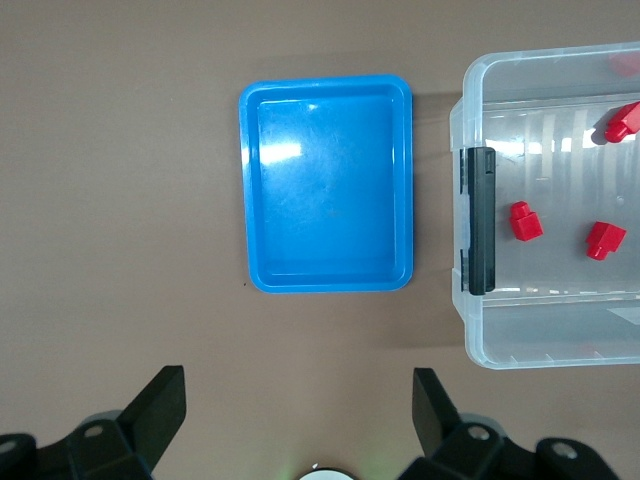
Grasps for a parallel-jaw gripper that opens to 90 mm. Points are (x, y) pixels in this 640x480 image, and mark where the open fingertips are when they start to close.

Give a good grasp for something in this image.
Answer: [[500, 230], [539, 213]]

